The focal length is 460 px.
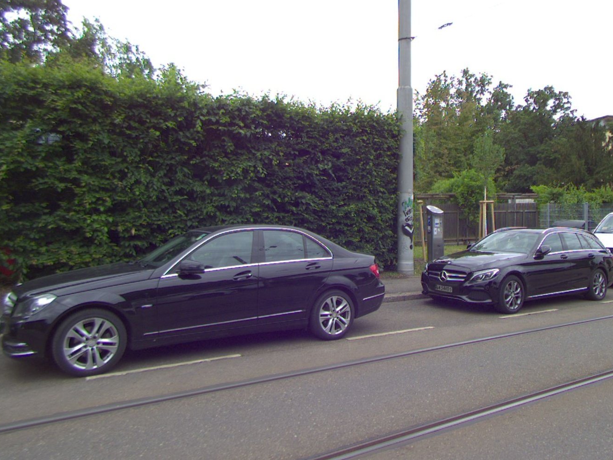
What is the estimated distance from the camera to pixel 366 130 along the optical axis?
10.9 m

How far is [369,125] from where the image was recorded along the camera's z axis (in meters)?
10.8

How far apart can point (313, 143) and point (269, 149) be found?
1084mm

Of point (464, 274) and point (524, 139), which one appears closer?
point (464, 274)

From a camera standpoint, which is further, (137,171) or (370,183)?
(370,183)

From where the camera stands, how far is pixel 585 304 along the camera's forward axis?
8.06 meters

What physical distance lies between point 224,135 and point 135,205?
2.53 metres

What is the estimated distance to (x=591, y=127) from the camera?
1497 inches

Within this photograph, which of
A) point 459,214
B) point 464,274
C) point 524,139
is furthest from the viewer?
point 524,139

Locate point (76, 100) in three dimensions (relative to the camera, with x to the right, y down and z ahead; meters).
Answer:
(-3.78, -2.06, 7.71)

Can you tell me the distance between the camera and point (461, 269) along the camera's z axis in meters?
7.73

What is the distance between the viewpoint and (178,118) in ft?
28.3

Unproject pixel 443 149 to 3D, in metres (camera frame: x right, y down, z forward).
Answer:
(9.14, -5.16, 29.79)

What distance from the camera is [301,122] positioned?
10.0 m

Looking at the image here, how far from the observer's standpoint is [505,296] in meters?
7.64

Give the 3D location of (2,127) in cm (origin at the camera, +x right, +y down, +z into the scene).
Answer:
(-498, -162, 777)

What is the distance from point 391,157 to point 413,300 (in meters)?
4.84

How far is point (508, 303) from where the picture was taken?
24.9ft

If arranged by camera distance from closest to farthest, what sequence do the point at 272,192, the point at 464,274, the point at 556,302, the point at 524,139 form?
the point at 464,274
the point at 556,302
the point at 272,192
the point at 524,139

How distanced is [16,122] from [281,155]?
5209 mm

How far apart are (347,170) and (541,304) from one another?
495cm

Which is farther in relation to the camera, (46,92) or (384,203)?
(384,203)

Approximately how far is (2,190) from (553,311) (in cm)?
945
